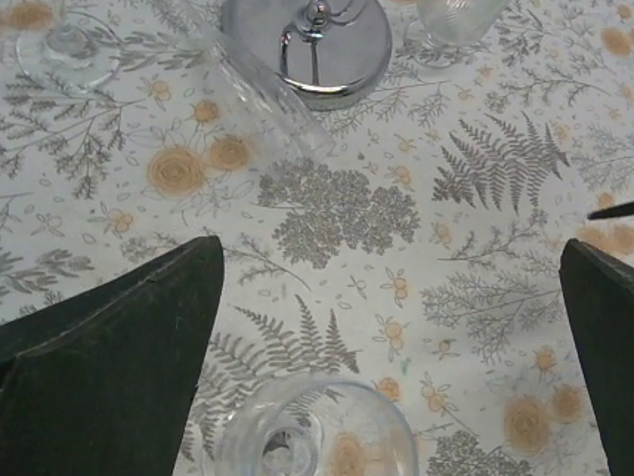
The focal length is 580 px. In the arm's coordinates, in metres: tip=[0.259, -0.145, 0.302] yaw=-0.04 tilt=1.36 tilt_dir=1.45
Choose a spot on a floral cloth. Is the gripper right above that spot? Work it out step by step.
Floral cloth: at (395, 266)
Spot straight below the gripper: (238, 386)
Error right in the picture ≈ 0.108 m
Error up in the picture ≈ 0.095 m
Picture right, in the arm's axes = (cos(yaw), sin(yaw)) = (cos(-0.04), sin(-0.04)) = (0.999, -0.040)
Picture up, in the arm's axes = (-sin(yaw), cos(yaw)) = (0.040, 0.999)
Move = error right · picture right + error up · picture up = 0.108 · (0.999, -0.040) + 0.095 · (0.040, 0.999) = (0.112, 0.091) m
New position = tip + move = (0.259, -0.145) + (0.112, 0.091) = (0.371, -0.054) m
Distance to move = √(0.112² + 0.091²) = 0.144 m
Lined up (within 0.02 m)? 0.144 ≥ 0.02, so no
